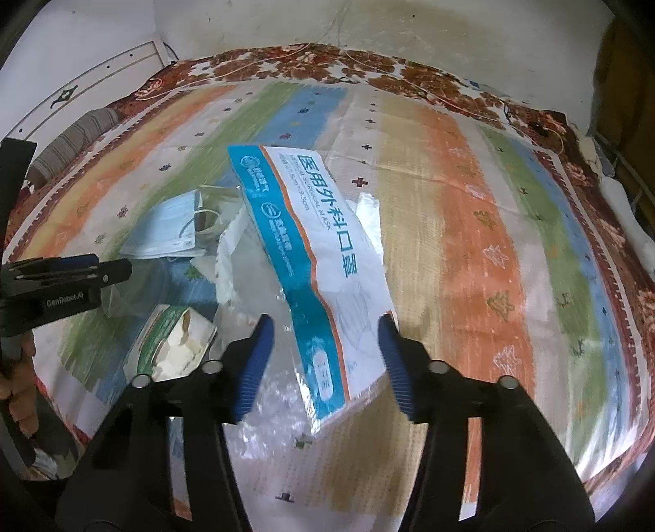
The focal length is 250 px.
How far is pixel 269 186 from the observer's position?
139mm

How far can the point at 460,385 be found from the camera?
63mm

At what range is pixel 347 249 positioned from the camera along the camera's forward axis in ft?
0.529

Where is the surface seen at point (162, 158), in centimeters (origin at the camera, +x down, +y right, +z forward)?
(-18.6, -30.1, 36.8)

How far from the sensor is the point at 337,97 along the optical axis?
0.529 meters

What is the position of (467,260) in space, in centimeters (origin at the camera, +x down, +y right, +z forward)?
(0.2, 16.7, 26.2)

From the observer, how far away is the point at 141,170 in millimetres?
347

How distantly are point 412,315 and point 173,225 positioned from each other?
0.236 m

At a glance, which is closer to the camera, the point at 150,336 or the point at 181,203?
the point at 150,336

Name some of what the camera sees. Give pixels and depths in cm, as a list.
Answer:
- surgical mask packet (311, 254): 13.7 cm

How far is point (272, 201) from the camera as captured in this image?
0.446 ft

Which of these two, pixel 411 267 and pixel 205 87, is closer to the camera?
pixel 411 267

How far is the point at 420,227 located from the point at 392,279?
86mm

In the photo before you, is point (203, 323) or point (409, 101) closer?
point (203, 323)

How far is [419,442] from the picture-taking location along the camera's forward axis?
147 mm

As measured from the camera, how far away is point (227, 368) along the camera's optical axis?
74 millimetres

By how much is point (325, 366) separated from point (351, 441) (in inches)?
3.36

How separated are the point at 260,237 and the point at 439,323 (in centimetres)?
18.3
